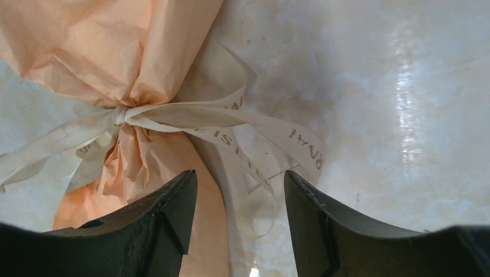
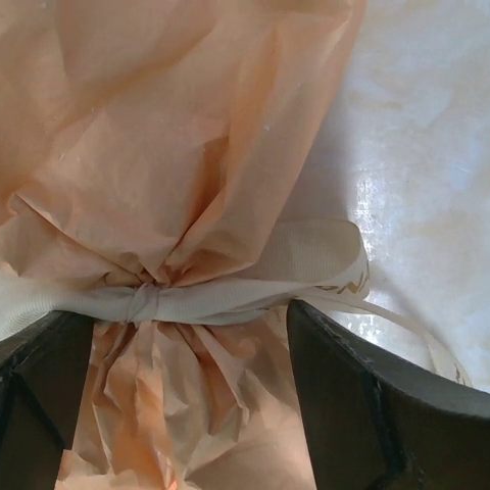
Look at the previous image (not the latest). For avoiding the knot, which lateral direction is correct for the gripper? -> right
